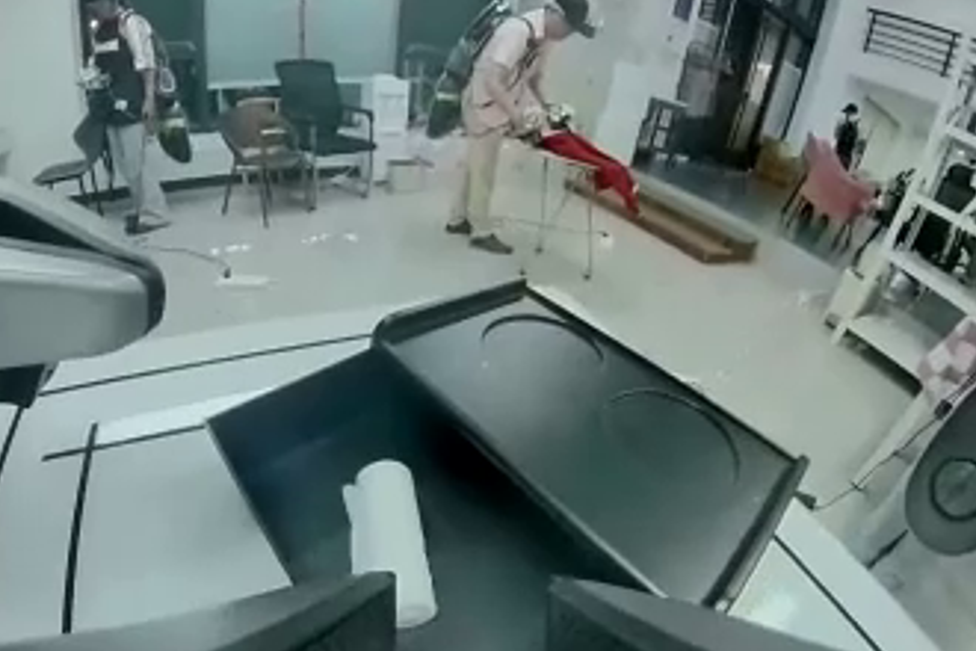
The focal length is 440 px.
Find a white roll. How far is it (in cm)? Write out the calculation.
Location: (385, 542)
Opposite edges: (353, 552), (423, 539)
Size in pixels = √((423 - 353)² + (552 - 539)²) = 71 px
Real size ≈ 3.7 cm
Distance = focal length × real size / size in pixels = 440 × 3.7 / 71 = 22.9 cm
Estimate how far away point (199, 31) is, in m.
2.675
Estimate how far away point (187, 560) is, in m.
0.211
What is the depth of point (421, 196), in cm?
341.1
